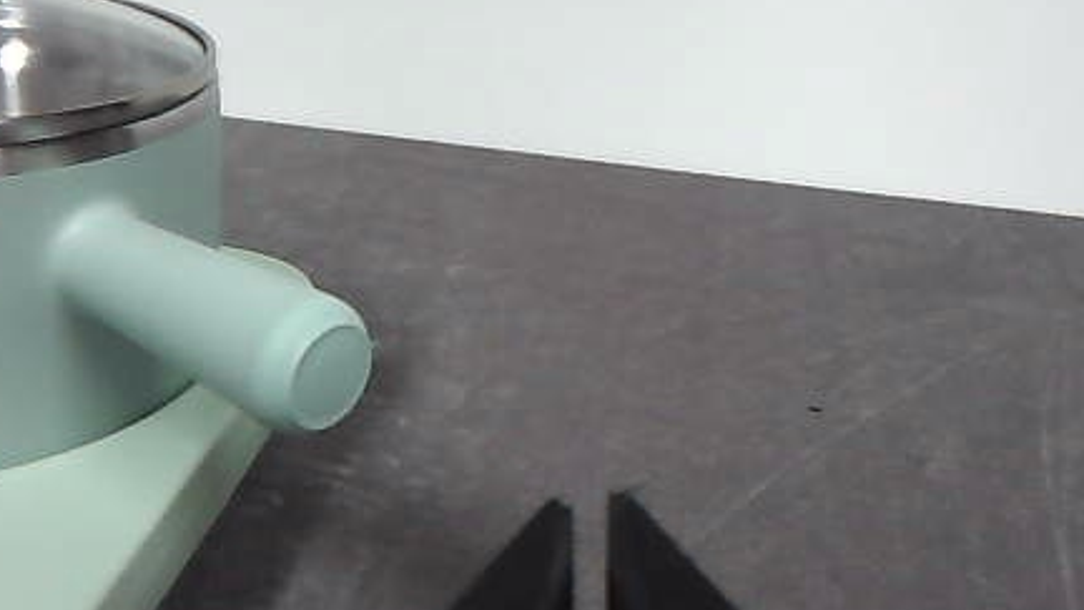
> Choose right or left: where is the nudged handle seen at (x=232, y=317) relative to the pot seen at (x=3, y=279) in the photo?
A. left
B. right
B
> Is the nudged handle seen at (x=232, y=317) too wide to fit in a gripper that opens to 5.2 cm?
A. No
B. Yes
A
